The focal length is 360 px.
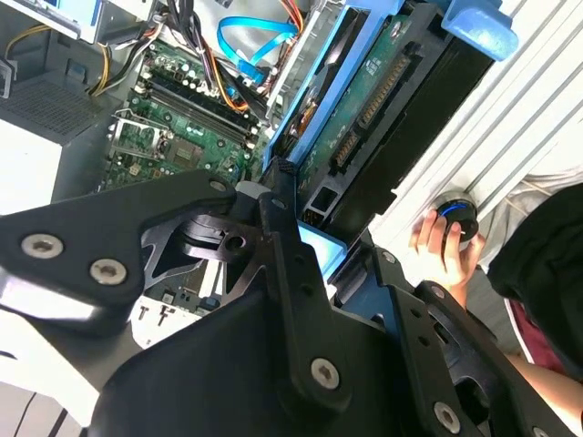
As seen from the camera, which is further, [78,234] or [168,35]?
[168,35]

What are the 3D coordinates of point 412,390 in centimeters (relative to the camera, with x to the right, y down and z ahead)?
(2.4, 3.4, 7.1)

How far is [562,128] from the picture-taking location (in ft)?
1.600

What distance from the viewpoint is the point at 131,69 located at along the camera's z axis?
1.431ft

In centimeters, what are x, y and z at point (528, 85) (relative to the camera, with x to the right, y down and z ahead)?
(30.6, -16.9, 45.8)

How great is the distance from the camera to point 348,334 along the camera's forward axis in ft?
0.276

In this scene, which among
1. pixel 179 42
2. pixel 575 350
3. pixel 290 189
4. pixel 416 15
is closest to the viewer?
pixel 416 15

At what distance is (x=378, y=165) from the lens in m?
0.119

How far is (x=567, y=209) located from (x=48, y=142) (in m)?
0.904

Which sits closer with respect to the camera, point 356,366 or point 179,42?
point 356,366

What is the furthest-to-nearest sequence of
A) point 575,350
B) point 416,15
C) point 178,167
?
point 575,350 → point 178,167 → point 416,15

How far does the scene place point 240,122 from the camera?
46.0 centimetres

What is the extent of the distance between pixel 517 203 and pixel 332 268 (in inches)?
32.07

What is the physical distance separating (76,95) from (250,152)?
0.217 meters

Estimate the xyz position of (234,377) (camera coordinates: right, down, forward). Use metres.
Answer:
(-0.010, 0.028, 0.064)

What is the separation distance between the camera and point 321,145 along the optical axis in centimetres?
13.9

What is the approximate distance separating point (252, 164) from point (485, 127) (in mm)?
322

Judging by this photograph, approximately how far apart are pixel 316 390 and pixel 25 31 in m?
0.451

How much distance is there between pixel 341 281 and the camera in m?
0.132

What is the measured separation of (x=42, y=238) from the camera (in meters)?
0.066

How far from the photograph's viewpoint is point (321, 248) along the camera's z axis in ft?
0.426

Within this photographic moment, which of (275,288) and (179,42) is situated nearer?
(275,288)

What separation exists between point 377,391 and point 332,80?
125mm
